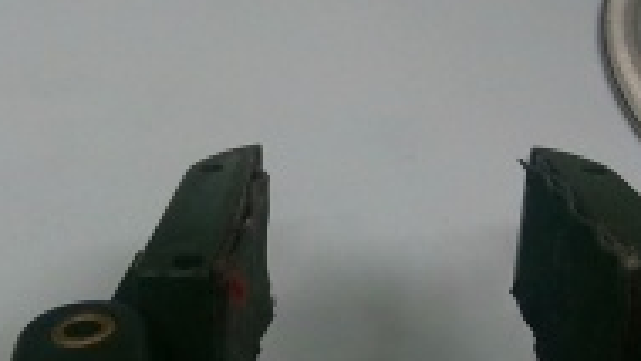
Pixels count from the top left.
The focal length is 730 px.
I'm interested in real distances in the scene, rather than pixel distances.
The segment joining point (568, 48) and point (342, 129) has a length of 6.3 cm.
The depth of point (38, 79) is 16.6 cm.
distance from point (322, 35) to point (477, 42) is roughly 3.8 cm
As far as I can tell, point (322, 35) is 17.8 cm from the camera.
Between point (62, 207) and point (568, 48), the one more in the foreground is point (62, 207).
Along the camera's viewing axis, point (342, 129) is 15.9 cm out.
